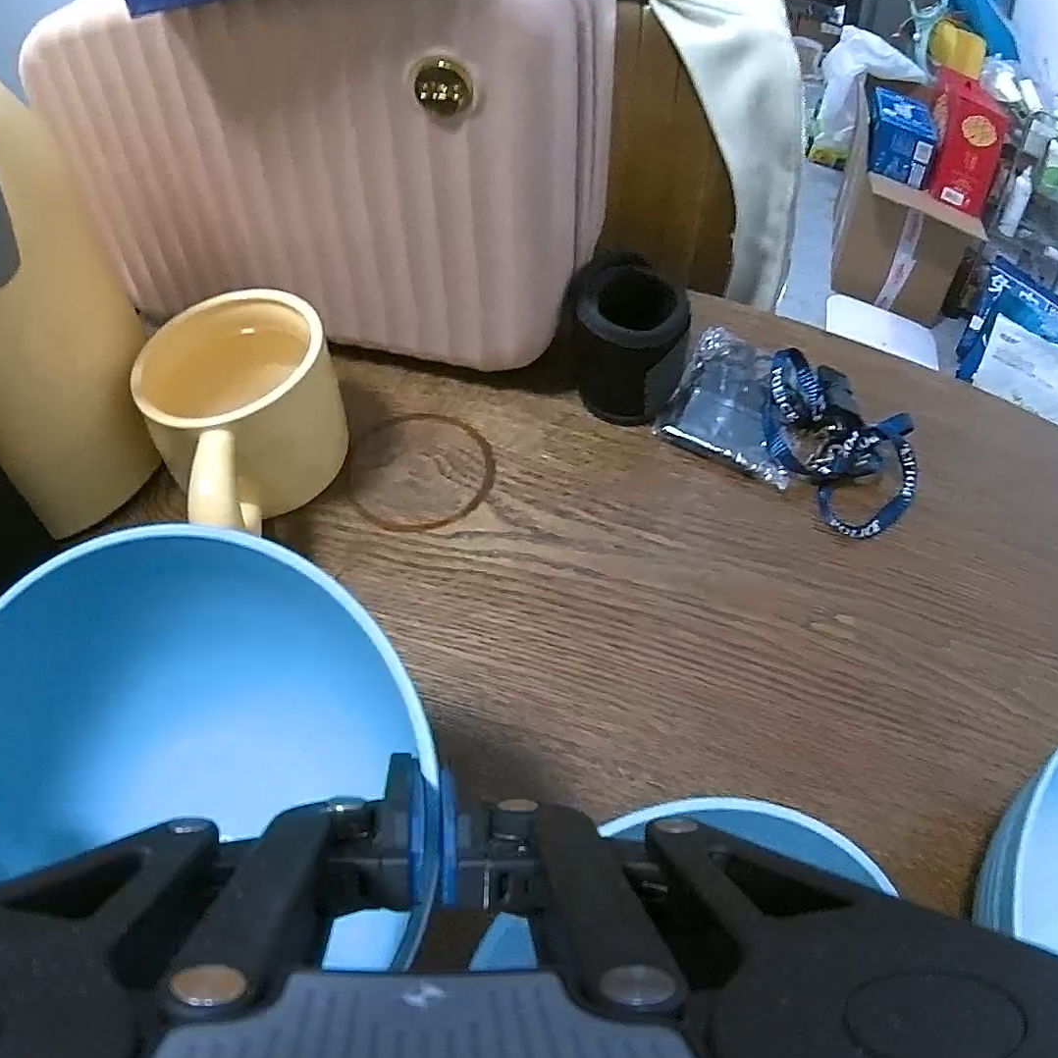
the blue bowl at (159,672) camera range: 19.9 cm
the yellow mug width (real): 8.9 cm
